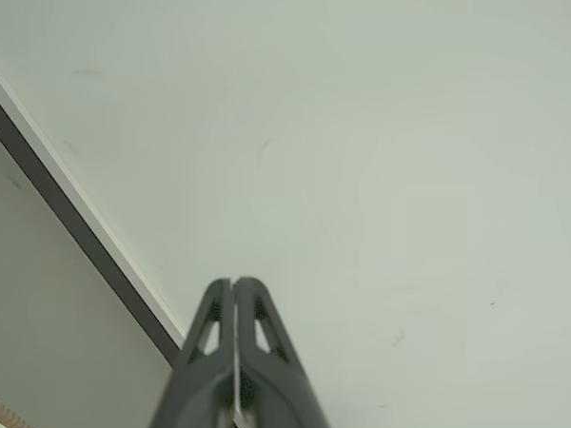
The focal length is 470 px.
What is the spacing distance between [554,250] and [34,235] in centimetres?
81.0

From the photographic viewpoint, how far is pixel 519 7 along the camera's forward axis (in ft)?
2.002

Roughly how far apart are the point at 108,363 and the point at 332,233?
17.10 inches

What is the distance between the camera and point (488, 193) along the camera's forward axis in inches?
28.35

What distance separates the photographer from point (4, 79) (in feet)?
2.150

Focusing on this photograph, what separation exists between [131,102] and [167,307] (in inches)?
14.98

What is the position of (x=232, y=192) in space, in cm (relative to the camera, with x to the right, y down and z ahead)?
(-8.3, -3.4, 73.1)

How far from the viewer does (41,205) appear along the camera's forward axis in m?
0.729

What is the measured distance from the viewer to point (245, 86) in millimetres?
658

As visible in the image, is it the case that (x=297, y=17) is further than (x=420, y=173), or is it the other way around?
(x=420, y=173)

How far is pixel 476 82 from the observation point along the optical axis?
2.135 ft

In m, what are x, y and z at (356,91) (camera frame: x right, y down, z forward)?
(0.094, -0.164, 0.660)

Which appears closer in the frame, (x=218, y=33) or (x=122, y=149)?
(x=218, y=33)

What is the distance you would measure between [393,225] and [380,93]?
0.206m

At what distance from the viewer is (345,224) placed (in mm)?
750

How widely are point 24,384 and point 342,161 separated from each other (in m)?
0.545

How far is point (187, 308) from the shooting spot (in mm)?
842

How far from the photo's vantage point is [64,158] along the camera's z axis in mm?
711

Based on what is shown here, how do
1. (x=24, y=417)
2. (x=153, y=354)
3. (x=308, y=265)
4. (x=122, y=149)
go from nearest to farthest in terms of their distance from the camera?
(x=24, y=417), (x=122, y=149), (x=308, y=265), (x=153, y=354)

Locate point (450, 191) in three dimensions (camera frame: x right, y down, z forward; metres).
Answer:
(0.240, -0.031, 0.720)

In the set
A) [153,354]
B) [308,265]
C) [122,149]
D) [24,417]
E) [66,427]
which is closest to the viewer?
[24,417]

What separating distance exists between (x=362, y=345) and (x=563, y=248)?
1.168 feet

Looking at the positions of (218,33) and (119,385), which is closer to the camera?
(218,33)
